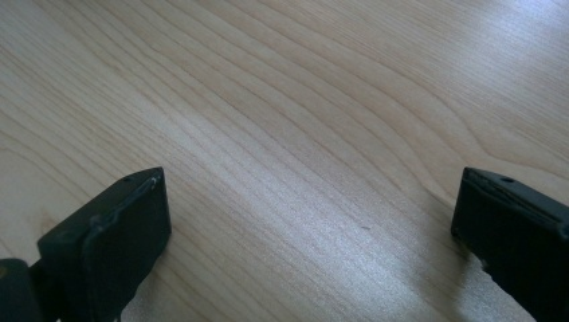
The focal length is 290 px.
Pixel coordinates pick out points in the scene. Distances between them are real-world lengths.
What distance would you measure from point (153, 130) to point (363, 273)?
92 mm

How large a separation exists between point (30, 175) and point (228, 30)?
10.1 cm

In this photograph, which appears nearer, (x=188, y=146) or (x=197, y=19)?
(x=188, y=146)

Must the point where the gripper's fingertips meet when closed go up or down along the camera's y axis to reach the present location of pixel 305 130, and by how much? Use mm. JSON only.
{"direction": "up", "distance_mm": 20}

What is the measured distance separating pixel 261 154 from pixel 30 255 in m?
0.08

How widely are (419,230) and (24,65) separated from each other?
0.18 metres

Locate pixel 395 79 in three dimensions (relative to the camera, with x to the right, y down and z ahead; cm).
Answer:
(4.8, -3.5, 12.5)

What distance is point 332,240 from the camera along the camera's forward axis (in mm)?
95

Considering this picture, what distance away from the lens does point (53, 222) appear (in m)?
0.10

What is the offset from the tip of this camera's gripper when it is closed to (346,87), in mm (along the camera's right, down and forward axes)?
(18, -39, 10)

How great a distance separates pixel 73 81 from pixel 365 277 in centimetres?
14.1

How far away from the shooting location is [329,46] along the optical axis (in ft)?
0.44

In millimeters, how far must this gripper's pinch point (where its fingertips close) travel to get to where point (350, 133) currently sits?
26

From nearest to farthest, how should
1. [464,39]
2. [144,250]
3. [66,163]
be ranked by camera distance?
[144,250] → [66,163] → [464,39]

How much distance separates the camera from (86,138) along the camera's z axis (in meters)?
0.11

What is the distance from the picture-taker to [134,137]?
113mm

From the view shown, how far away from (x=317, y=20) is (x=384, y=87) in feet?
0.16

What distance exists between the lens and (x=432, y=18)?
142 millimetres

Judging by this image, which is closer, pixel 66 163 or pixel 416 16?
pixel 66 163

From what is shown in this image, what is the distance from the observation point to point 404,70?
0.416ft

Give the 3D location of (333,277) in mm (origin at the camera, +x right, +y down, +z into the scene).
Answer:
(16, 36, 90)

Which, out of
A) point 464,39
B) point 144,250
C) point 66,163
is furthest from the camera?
point 464,39

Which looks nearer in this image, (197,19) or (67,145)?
(67,145)

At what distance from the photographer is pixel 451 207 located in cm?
9.9

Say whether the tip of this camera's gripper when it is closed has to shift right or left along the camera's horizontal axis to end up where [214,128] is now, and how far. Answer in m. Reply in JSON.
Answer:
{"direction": "left", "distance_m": 0.036}

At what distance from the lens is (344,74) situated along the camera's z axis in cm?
12.6

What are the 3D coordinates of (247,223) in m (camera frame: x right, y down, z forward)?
(-0.012, 0.021, 0.097)
